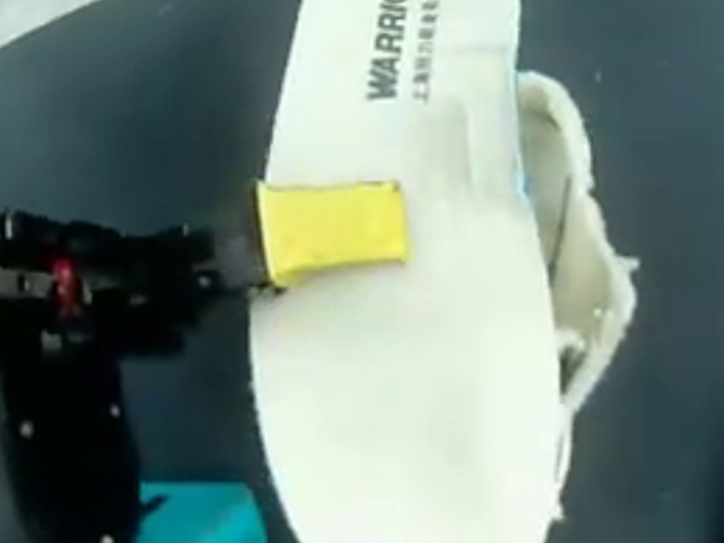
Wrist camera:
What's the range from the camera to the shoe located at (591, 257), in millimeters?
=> 242 millimeters
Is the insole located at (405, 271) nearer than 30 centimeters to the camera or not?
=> yep
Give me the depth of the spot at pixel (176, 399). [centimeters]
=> 38.0 centimeters
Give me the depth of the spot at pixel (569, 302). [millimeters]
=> 248 millimeters
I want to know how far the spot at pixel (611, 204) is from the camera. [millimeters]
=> 317 millimeters
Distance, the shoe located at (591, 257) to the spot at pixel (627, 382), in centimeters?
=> 11.6 centimeters
